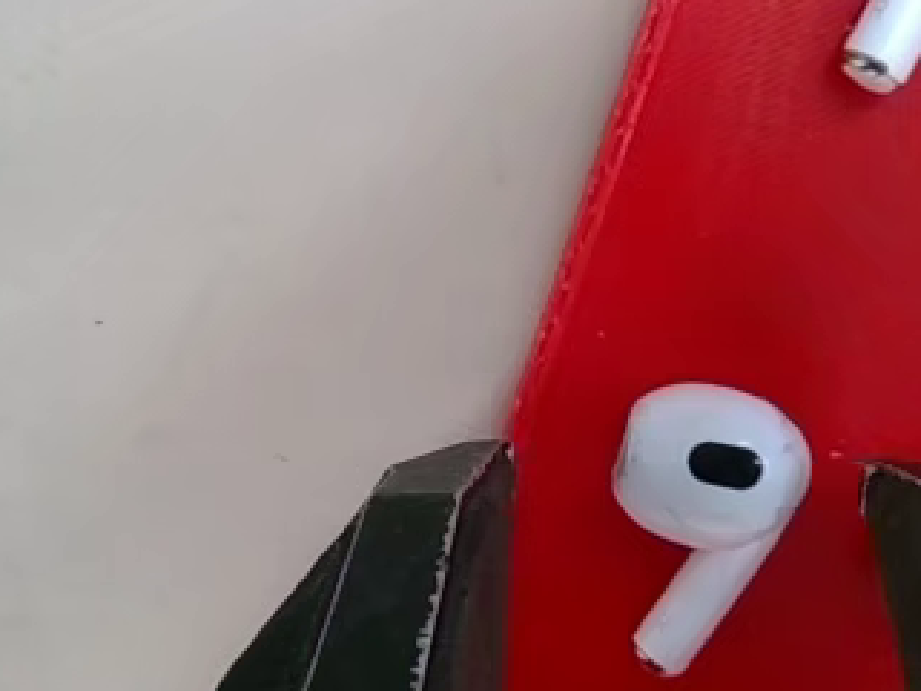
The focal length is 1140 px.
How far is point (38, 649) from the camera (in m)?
0.116
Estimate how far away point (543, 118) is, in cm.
10.4
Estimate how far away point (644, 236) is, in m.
0.105
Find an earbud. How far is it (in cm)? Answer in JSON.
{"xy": [715, 468], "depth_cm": 9.9}
